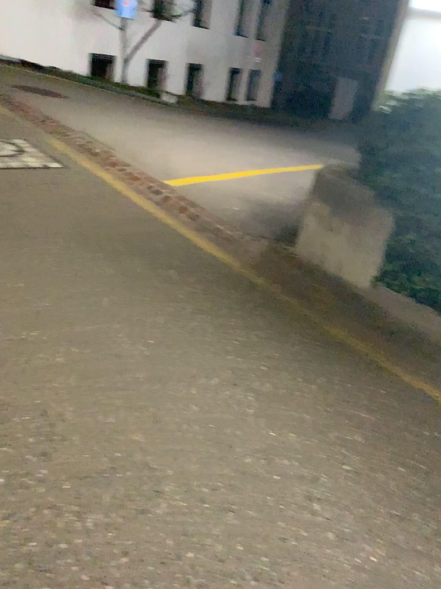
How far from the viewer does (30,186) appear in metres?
4.23

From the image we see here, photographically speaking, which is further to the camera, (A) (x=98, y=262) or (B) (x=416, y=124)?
(A) (x=98, y=262)

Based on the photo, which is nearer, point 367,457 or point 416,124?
point 367,457

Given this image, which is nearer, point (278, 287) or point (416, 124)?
point (416, 124)

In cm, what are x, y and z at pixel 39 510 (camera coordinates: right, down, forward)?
(-58, 71, 156)

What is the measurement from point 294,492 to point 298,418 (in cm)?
43

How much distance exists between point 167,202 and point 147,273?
1519 millimetres

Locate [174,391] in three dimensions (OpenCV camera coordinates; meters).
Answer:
(-0.21, 0.47, 2.23)

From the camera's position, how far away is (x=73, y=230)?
11.9 ft

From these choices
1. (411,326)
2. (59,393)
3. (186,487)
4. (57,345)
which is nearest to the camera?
(186,487)

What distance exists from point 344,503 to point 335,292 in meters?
1.91

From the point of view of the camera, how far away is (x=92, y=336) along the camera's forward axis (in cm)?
247

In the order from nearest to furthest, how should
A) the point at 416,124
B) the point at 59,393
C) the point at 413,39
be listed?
the point at 59,393 < the point at 416,124 < the point at 413,39

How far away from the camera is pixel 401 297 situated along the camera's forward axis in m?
3.38

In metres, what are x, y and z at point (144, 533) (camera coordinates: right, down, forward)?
(-0.24, 0.78, 1.56)

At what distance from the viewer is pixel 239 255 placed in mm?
3848

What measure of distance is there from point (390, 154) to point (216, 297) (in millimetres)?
1413

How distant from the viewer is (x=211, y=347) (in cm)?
261

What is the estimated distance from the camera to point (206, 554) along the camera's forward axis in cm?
155

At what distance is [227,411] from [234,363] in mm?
382

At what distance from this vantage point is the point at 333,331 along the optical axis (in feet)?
9.95

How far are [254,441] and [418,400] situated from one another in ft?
3.34

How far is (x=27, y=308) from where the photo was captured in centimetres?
258
